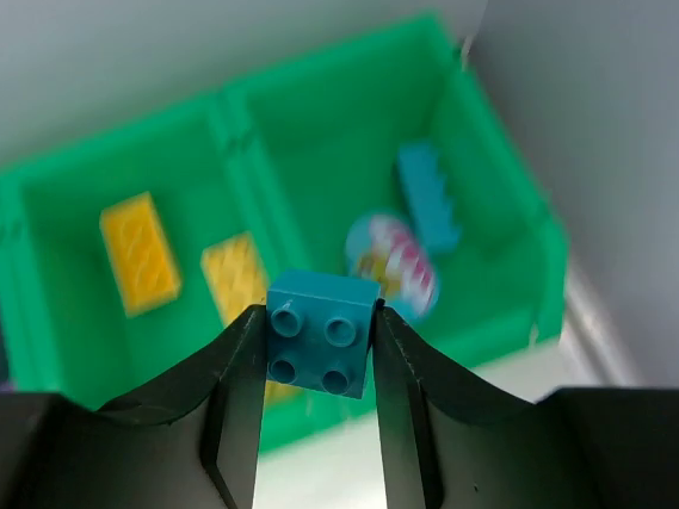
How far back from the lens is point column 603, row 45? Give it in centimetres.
23.2 cm
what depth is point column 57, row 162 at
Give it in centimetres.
22.8 cm
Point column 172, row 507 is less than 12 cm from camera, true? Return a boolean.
True
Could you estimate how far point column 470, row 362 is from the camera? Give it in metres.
0.240 m
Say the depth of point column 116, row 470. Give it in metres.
0.047 m
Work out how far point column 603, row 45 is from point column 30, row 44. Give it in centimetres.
27.1 cm
